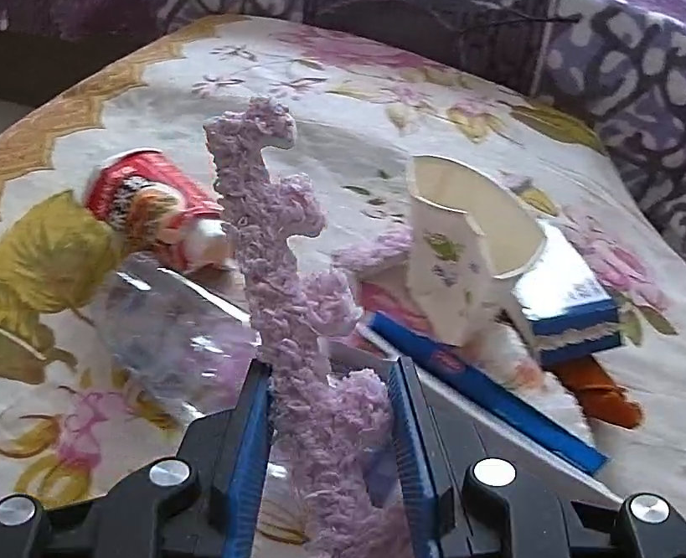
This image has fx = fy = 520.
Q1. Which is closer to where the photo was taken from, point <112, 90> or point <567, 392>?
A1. point <567, 392>

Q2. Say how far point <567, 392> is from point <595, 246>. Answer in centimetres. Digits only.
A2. 13.8

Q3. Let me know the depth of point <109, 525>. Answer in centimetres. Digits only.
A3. 6.4

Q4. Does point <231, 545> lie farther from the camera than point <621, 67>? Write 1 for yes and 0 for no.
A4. 0

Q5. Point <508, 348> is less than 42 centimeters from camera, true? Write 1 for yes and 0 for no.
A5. 1

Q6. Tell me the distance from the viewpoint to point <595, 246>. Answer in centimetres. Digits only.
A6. 32.4

